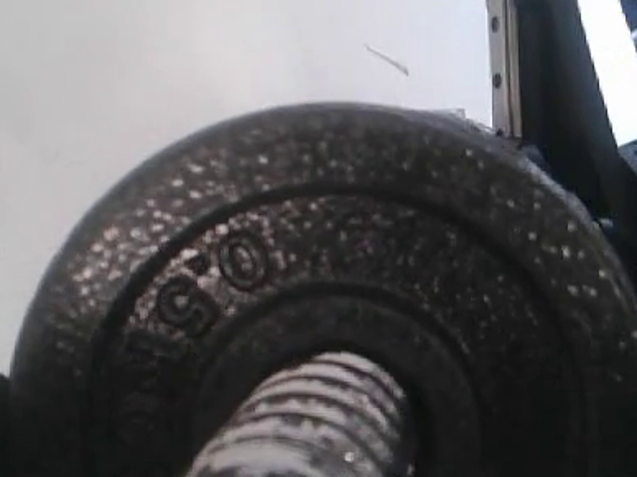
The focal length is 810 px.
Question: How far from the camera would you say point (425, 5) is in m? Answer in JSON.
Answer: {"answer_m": 0.471}

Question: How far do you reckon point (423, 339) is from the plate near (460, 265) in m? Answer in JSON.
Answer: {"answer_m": 0.011}

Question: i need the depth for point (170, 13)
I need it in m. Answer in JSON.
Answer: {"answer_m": 0.333}

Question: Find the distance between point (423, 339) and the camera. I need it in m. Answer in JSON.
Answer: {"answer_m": 0.111}

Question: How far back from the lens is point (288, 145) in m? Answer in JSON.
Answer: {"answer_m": 0.109}

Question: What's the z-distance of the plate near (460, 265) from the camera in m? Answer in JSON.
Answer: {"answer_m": 0.110}

